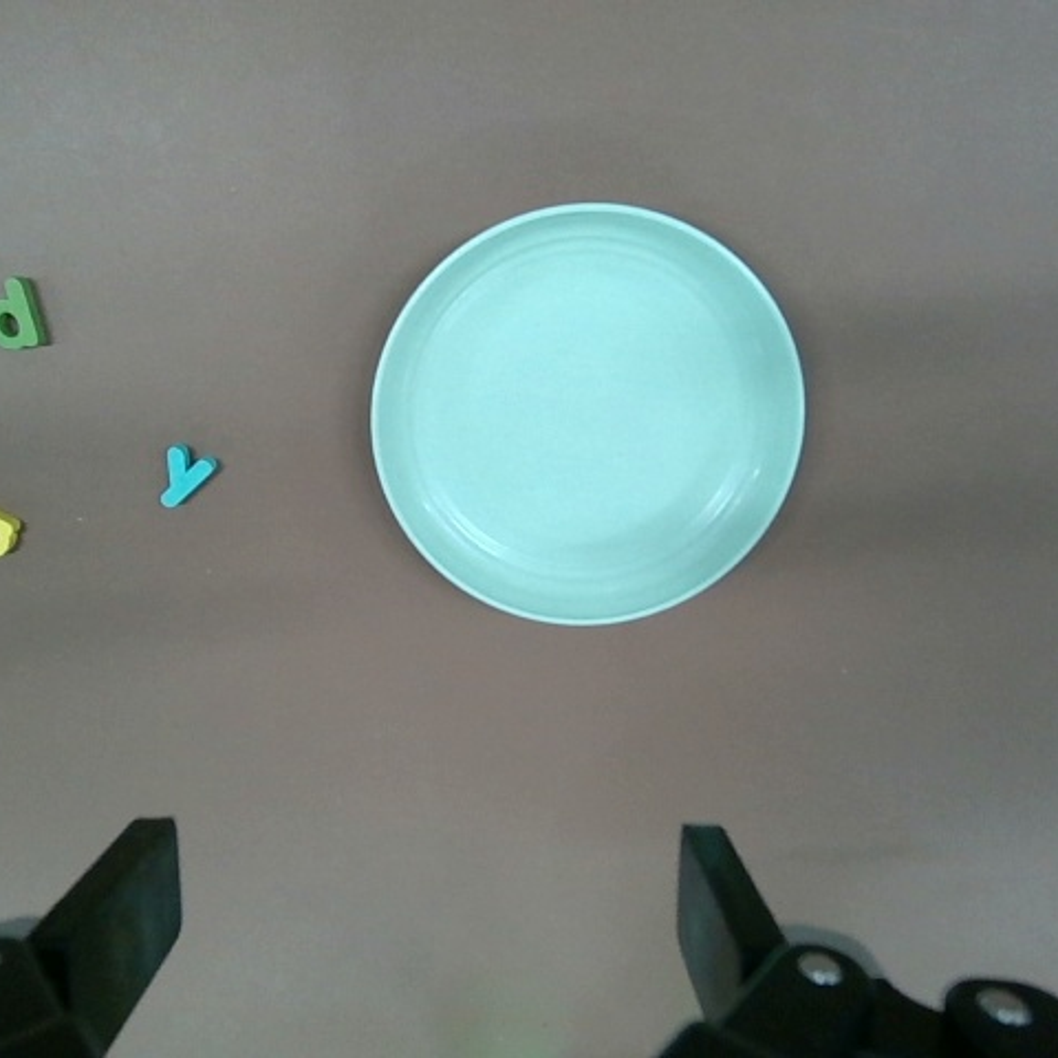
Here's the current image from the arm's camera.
Prompt: Do you know how wide the blue plate is? Answer in cm. Use a full sentence.
Response: The real-world width of the blue plate is close to 20 cm.

Prompt: What's the range from the camera to the blue plate? Answer in cm. Use a full sentence.
Response: The blue plate sits 41 cm from the camera.

